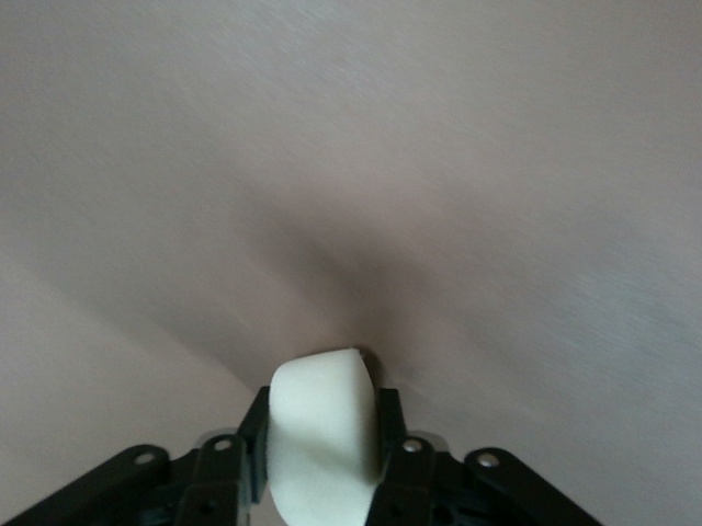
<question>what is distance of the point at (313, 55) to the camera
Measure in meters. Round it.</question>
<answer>About 0.14 m.</answer>
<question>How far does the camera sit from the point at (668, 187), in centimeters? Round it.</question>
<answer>About 14 cm.</answer>
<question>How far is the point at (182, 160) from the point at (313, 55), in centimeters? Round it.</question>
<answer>About 6 cm.</answer>
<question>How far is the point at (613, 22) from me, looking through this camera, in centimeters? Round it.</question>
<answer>About 13 cm.</answer>
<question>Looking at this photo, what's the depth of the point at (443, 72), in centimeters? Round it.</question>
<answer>About 14 cm.</answer>
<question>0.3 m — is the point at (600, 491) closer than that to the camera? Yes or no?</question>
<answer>Yes.</answer>
